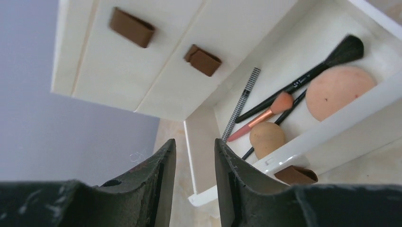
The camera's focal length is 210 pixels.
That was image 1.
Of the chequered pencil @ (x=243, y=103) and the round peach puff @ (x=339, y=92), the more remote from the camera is the chequered pencil.
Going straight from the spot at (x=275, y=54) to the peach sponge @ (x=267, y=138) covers 5.2 inches.
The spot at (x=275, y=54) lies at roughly 11.1 inches from the camera.
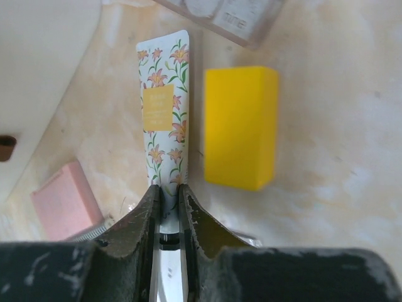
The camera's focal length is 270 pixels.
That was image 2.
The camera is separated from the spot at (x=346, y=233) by 4.8 inches.
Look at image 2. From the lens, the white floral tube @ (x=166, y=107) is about 5.5 inches away.
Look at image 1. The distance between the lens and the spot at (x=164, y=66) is 8.8 inches.
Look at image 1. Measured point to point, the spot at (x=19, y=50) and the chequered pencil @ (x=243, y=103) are 20.7 inches apart.
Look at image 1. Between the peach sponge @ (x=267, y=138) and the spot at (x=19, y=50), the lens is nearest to the peach sponge @ (x=267, y=138).
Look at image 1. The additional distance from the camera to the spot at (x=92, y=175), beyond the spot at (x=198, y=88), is 11.8 inches.
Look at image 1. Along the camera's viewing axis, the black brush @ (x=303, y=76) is 9.0 inches out.
